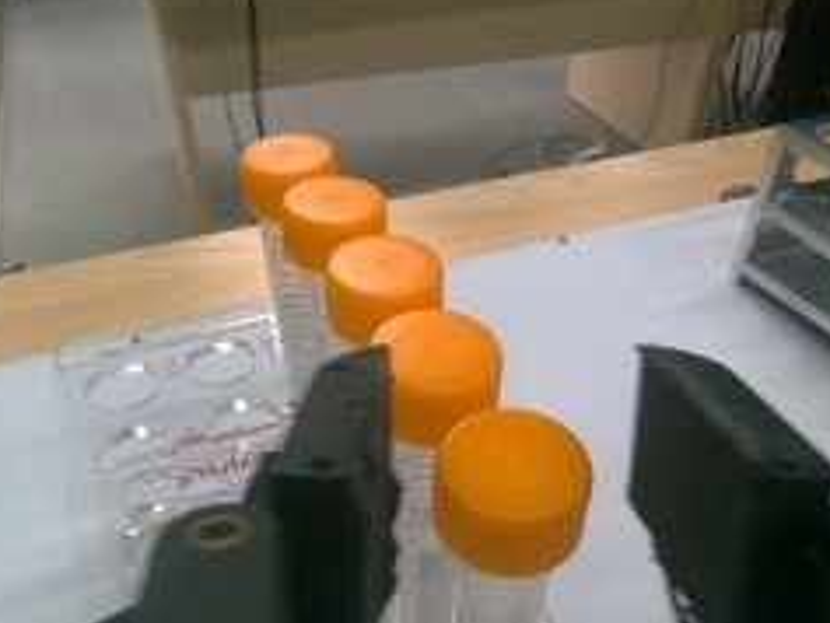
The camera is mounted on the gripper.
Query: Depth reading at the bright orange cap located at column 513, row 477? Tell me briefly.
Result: Looks like 3.4 in.
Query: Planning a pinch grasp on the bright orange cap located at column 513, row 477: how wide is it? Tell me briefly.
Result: Maybe 0.7 in.
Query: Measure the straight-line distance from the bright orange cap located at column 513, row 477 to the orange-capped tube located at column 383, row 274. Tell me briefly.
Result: Estimated: 2.1 in.
